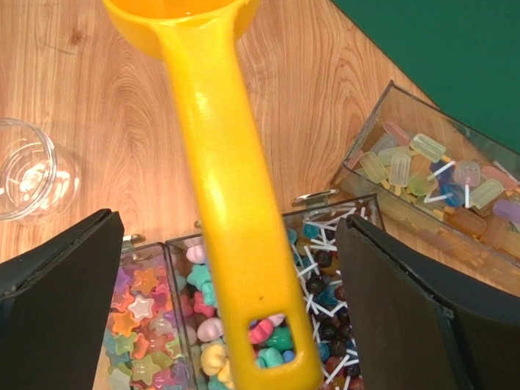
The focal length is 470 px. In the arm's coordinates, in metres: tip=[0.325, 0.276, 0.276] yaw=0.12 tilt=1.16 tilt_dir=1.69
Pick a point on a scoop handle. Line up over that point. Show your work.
Scoop handle: at (255, 282)
Where the gripper would land: (227, 227)
Gap right in the image ~ 0.008 m
Gap up in the image ~ -0.018 m
Image right, in the arm's axes = (cos(yaw), sin(yaw)) = (cos(0.12), sin(0.12)) = (0.993, 0.120)
Image up, in the arm's axes = (-sin(yaw), cos(yaw)) = (-0.120, 0.993)
Move = gap right * image right + gap up * image up = 0.008 * (0.993, 0.120) + (-0.018) * (-0.120, 0.993) = (0.010, -0.017) m
New position = tip + move = (0.325, 0.276) + (0.010, -0.017) = (0.335, 0.259) m
Distance to move = sqrt(0.010**2 + (-0.017)**2) = 0.01972 m
Lined up to begin with (within 0.02 m)? 0.01972 < 0.02, so yes
